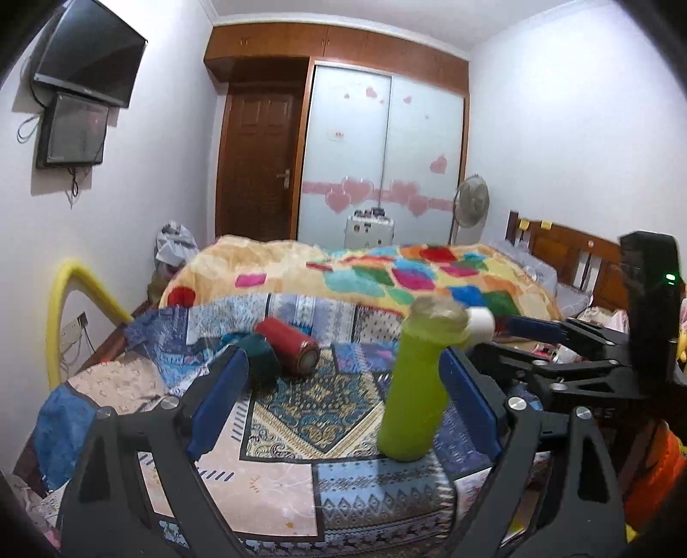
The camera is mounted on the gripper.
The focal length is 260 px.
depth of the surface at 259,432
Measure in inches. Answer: 10.2
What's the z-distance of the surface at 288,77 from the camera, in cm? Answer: 211.5
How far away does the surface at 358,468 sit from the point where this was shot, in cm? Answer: 22.3
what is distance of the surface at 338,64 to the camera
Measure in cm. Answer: 174.4
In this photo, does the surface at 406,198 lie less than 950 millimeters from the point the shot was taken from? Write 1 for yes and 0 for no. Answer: 0
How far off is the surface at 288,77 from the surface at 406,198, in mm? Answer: 1769
